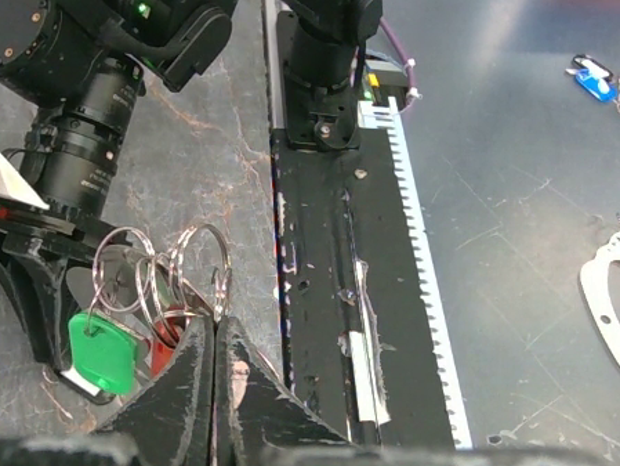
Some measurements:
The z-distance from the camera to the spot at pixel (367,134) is 590 mm.
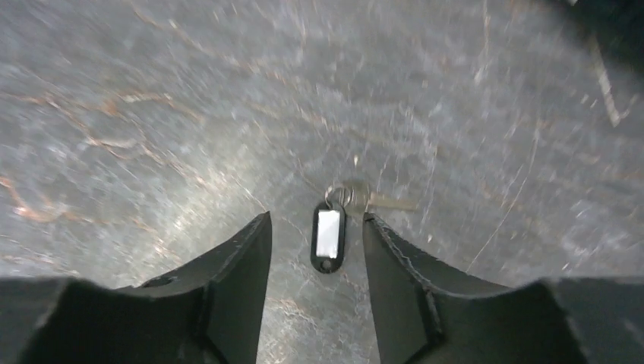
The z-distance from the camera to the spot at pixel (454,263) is 220 mm.
